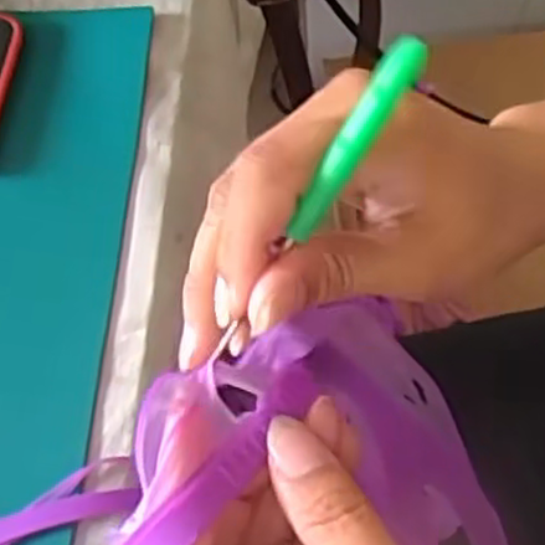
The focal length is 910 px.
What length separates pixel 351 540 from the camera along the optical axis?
24.0 centimetres

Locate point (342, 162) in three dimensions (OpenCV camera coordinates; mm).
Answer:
(18, -29, 234)

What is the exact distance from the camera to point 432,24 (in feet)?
3.365

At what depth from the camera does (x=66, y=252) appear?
385 millimetres

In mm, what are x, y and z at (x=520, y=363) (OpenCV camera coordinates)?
(126, 45, 459)

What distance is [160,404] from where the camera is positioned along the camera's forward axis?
0.259 meters

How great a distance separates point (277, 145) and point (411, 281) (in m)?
0.062

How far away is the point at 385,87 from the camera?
0.226m

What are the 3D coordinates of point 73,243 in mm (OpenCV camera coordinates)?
(-83, -13, 386)

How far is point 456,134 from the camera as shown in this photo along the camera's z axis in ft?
0.847

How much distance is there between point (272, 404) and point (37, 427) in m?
0.135

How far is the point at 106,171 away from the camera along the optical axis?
1.281ft

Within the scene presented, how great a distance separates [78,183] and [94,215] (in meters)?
0.015

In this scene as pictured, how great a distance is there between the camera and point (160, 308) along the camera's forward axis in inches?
13.91

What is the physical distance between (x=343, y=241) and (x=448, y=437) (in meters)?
0.172

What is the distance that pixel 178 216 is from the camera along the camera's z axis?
1.222 feet

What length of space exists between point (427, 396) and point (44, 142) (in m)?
0.203
